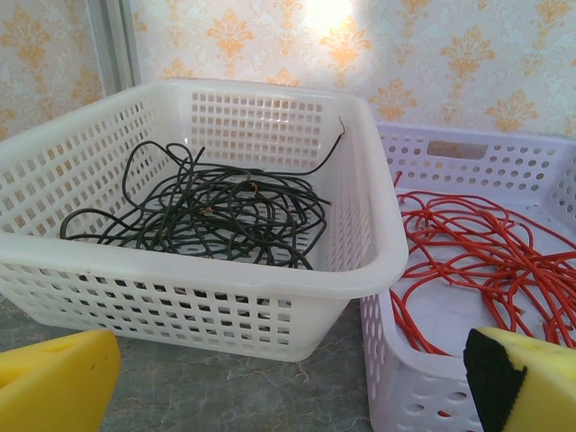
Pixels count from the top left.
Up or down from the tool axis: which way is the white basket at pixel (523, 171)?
down

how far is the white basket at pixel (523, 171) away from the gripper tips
44 cm

